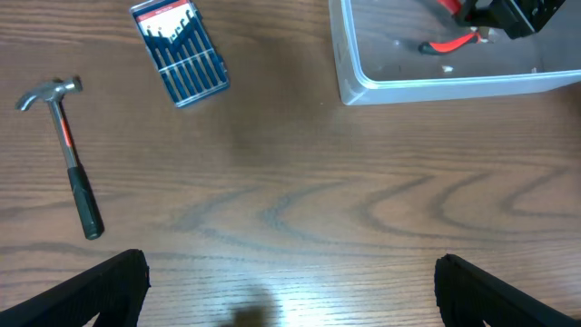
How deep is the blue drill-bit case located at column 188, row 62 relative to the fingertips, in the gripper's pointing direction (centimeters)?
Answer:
Roughly 29.2 cm
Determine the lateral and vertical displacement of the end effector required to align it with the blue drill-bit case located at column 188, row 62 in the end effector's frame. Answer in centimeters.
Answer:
Left 12.3 cm, up 2.7 cm
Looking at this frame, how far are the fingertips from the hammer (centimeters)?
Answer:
Roughly 37.9 cm
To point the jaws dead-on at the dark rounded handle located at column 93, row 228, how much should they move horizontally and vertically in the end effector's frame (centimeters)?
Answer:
Left 21.5 cm, down 13.0 cm
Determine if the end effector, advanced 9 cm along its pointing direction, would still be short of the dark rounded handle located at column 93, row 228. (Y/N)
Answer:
Y
